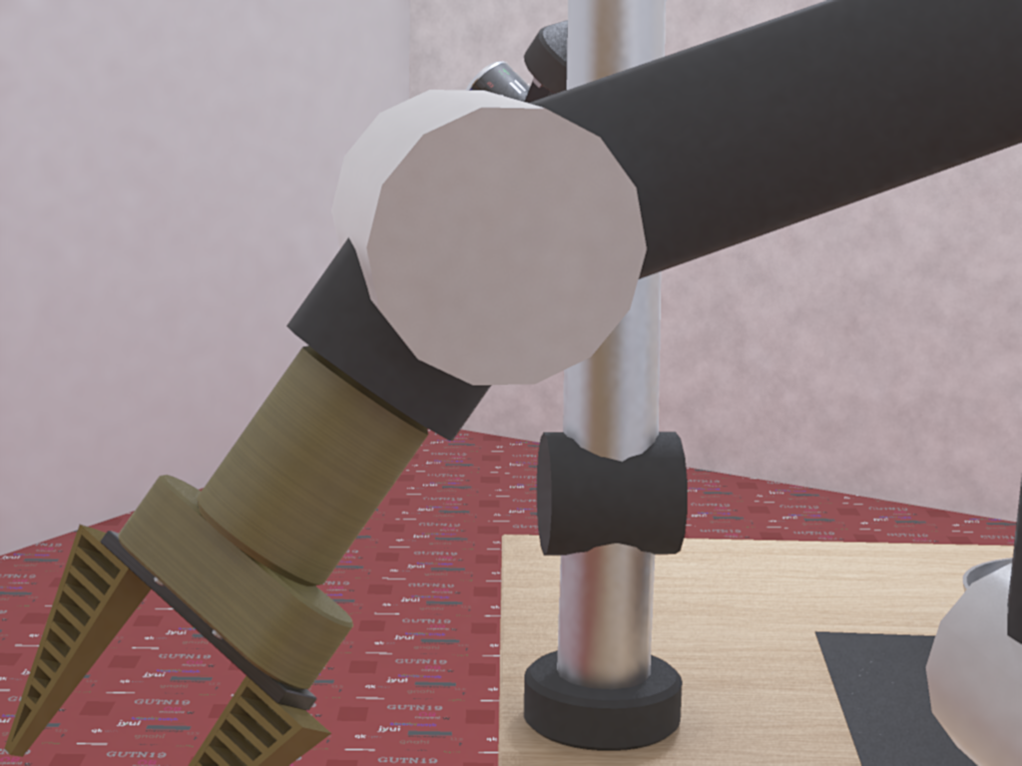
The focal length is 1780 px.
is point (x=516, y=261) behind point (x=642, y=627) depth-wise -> No
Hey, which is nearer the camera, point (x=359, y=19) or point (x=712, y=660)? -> point (x=712, y=660)
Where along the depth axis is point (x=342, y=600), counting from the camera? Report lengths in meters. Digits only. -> 3.25
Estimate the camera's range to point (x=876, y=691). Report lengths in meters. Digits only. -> 1.25
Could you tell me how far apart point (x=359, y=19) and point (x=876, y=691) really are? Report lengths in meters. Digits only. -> 3.24
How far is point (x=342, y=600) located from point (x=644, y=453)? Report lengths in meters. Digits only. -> 2.18
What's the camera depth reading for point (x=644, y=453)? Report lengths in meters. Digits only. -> 1.13
